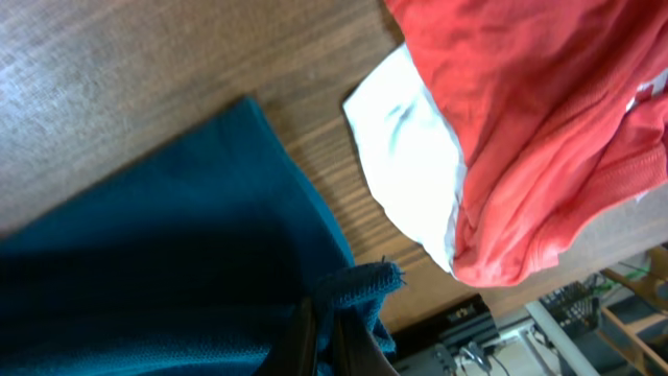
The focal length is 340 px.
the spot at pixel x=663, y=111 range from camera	18 cm.
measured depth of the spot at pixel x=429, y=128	19 cm.
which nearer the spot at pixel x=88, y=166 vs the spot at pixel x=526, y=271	The spot at pixel x=88, y=166.
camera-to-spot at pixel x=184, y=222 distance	19 cm.
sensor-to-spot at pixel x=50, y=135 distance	16 cm.
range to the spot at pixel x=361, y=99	18 cm.
